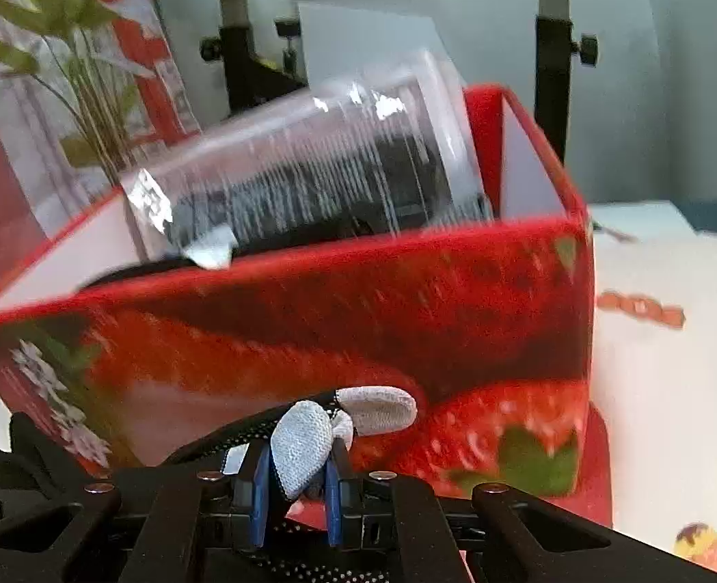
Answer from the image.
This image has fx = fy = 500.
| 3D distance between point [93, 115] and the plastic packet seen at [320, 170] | 542 mm |
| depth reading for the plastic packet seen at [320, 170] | 327 mm |
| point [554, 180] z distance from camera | 175 mm |
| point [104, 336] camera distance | 192 mm |
